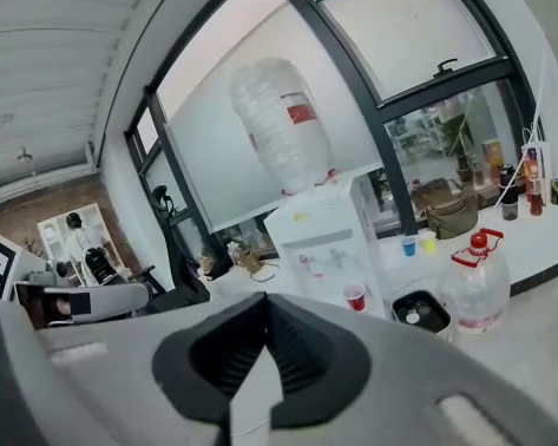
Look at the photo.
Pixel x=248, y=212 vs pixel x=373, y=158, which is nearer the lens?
Pixel x=373, y=158.
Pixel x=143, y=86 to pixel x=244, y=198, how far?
184 cm.
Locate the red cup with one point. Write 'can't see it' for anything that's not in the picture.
x=354, y=297
